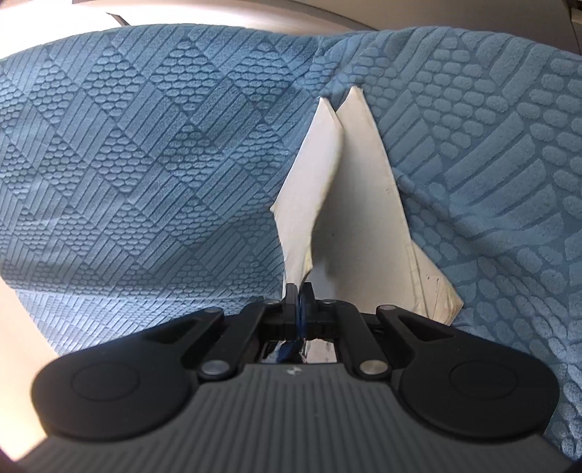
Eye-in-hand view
I'm wondering how far the surface at (262,158) is from the surface at (110,321). Reply in plain English. Answer: The distance is about 387 mm.
distance the surface at (154,72) and the surface at (123,237)
Reply in plain English. Answer: The distance is about 203 mm.
Tell me the distance from the viewpoint to the surface at (262,158). Reply in plain English. Answer: 319 mm or so.
